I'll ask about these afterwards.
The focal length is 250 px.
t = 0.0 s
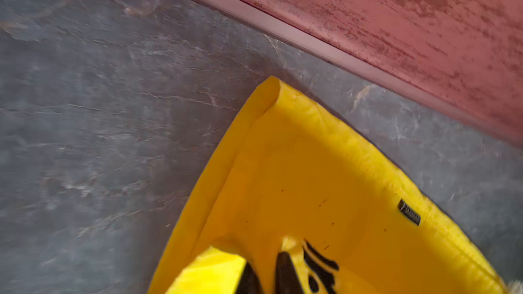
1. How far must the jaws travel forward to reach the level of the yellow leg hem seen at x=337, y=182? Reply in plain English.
Only counting the approach direction, the yellow leg hem seen at x=337, y=182 is forward of the fingertip plane by 6.4 inches.
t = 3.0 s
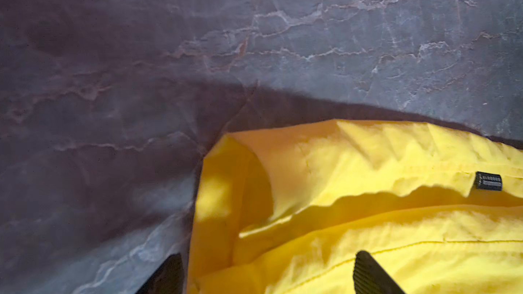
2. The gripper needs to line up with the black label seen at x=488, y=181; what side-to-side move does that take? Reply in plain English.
With respect to the gripper tips, the lateral displacement of the black label seen at x=488, y=181 is 7.5 inches right.
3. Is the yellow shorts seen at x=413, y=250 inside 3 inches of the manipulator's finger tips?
nope
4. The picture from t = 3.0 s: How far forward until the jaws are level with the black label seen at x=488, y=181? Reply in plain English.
Moving straight along its axis, the tool tip reaches the level of the black label seen at x=488, y=181 after 4.1 inches.
